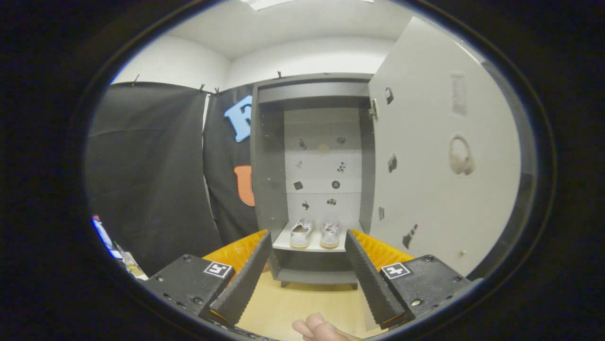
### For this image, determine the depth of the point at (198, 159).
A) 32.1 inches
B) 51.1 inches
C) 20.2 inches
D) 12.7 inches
A) 32.1 inches

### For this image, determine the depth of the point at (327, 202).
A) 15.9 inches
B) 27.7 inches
B) 27.7 inches

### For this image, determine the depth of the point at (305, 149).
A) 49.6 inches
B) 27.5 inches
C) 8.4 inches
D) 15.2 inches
B) 27.5 inches

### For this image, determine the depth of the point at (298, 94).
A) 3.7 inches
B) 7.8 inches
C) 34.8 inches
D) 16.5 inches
D) 16.5 inches

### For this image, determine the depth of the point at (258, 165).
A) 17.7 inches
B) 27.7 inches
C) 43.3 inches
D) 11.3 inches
A) 17.7 inches

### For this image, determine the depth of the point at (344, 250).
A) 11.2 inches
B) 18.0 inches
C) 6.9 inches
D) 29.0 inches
B) 18.0 inches

